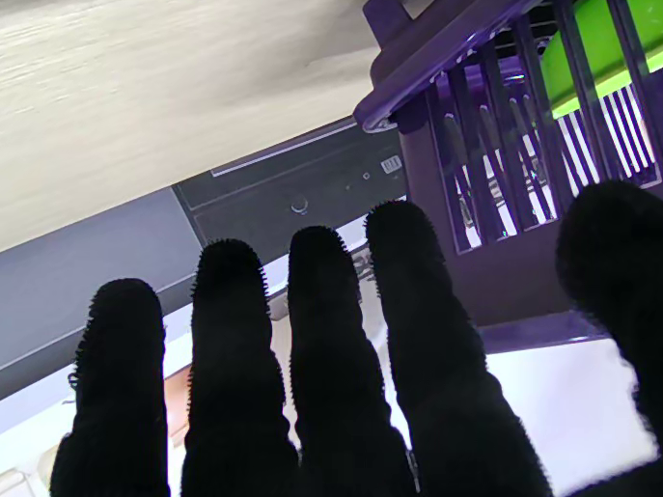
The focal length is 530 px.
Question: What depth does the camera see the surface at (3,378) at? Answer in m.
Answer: The distance between the lens and the surface at (3,378) is 0.474 m.

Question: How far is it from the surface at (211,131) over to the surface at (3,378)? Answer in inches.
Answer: The Euclidean distance from the surface at (211,131) to the surface at (3,378) measures 11.8 in.

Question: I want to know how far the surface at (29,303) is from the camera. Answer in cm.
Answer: The surface at (29,303) is at a depth of 48.4 cm.

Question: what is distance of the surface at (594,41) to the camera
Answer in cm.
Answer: The range from the camera to the surface at (594,41) is 22.2 cm.

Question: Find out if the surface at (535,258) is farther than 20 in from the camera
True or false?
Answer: false

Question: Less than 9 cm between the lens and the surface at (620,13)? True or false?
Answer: false

